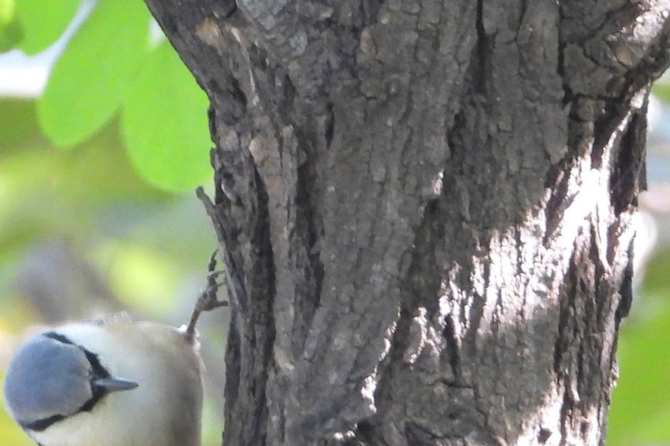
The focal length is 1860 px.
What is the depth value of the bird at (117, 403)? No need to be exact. 45 centimetres.
